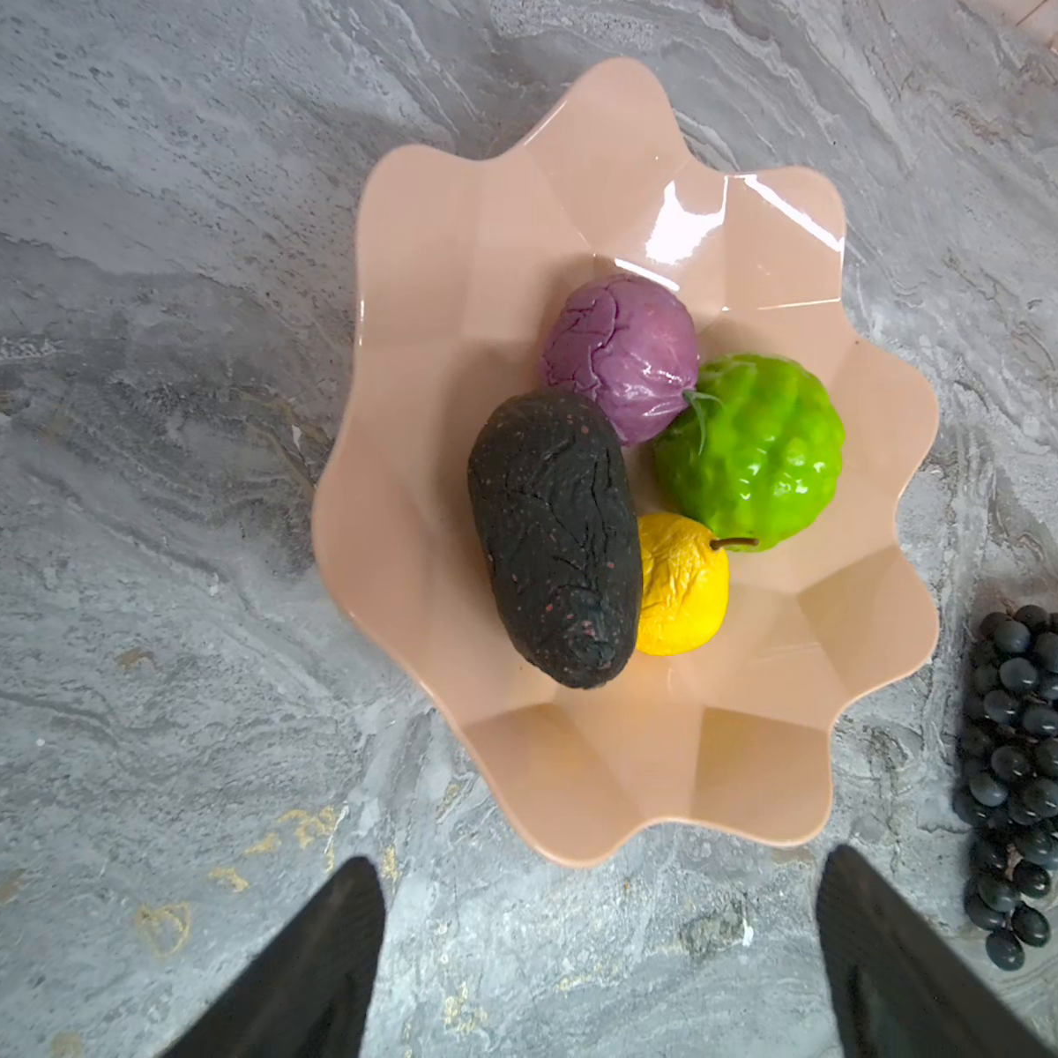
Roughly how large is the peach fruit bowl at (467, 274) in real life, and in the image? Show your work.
Physical size ≈ 23.8 cm
Edge pixels: (623, 58), (626, 842)
Apparent size = √((626 - 623)² + (842 - 58)²) = 784 px
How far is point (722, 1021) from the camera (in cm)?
26.6
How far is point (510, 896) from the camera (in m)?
0.226
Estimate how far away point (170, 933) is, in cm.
17.8
